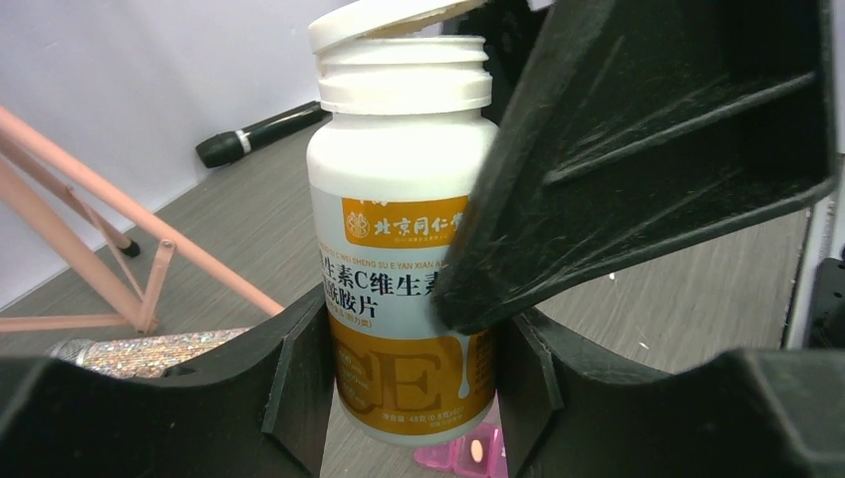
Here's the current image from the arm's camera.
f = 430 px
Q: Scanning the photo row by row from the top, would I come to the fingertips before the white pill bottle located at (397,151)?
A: No.
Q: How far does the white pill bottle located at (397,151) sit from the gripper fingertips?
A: 2.9 in.
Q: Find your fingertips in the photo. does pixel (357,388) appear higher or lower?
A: Lower.
